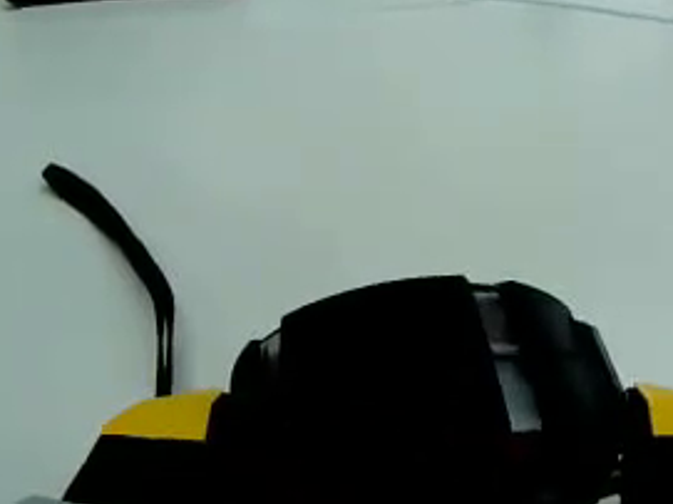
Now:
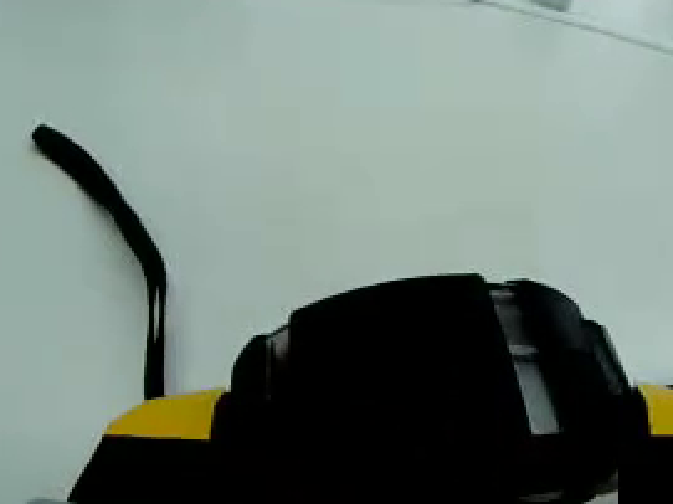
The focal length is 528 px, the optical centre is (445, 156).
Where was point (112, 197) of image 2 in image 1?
[120, 228]
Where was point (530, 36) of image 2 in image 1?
[535, 24]
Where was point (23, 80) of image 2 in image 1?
[30, 122]
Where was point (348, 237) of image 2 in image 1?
[351, 245]
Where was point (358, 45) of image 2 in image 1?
[358, 54]
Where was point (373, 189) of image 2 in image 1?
[375, 195]
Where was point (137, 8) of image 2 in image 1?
[139, 44]
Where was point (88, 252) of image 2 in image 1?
[99, 282]
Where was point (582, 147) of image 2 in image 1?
[592, 130]
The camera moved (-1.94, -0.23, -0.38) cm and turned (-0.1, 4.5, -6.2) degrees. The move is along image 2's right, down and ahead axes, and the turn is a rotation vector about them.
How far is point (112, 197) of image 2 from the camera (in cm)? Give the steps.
Match in image 1: (120, 228)
Lens distortion: too large to triangulate
Depth ≈ 17.8 cm
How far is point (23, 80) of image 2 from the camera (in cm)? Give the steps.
Match in image 1: (30, 122)
Lens distortion: too large to triangulate
Depth ≈ 22.2 cm
